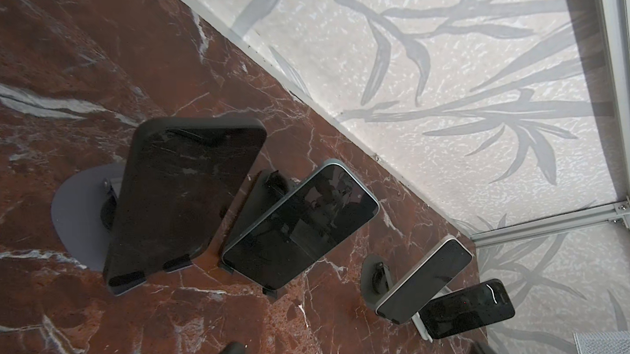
Q: Any idea how wide the black phone located at (478,305) is? I need it in centimeters. No need to be exact. Write numbers in words.
A: seven centimetres
Q: How long is the black phone located at (478,305) in reality? I need it in centimeters. No need to be exact. Write numbers in words.
A: fourteen centimetres
Q: hey which is further back, the dark-cased phone located at (190,158) or the grey stand located at (82,197)
A: the grey stand
